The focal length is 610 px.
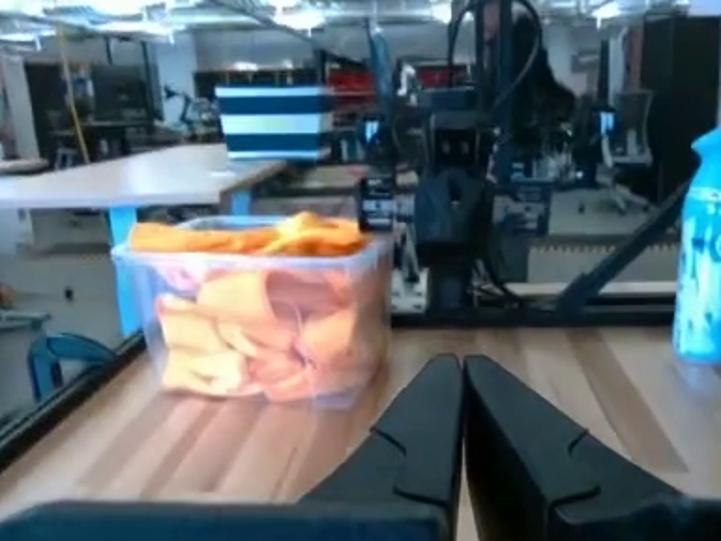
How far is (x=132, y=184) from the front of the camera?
5.734 feet

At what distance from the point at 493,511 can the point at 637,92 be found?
5.677 metres

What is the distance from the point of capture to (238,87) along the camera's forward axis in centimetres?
221.2

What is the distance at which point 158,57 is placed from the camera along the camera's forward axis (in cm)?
524.2

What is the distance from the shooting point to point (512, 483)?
0.231ft

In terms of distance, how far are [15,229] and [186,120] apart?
1532 millimetres

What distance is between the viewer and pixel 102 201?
4.993ft

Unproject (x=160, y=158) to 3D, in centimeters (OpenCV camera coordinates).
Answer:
(-80.3, -45.3, 253.0)

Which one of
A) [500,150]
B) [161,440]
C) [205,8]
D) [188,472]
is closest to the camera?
[188,472]

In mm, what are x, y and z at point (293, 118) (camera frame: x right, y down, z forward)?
(-234, -540, 2199)

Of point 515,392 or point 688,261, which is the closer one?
point 515,392

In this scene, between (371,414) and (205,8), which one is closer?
(371,414)

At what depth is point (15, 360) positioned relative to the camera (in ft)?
10.015

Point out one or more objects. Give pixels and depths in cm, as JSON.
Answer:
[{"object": "blue spray bottle", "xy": [714, 236], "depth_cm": 57.2}]

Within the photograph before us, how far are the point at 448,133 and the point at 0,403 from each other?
265.0 cm

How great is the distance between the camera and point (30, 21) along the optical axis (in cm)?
511.6

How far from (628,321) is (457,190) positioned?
12.62 inches

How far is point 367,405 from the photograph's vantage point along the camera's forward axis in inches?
22.64
